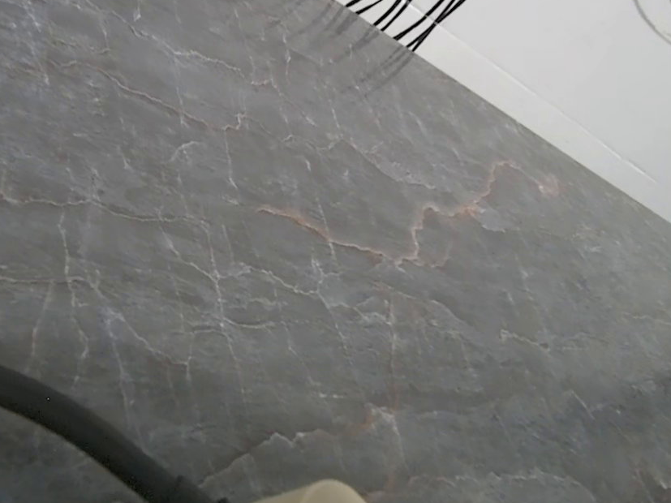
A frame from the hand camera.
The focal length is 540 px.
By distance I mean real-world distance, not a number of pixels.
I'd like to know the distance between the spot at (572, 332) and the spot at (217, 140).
199mm
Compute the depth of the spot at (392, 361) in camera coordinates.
197mm
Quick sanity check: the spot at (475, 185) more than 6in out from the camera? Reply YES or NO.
YES
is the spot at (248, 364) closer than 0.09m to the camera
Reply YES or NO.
NO
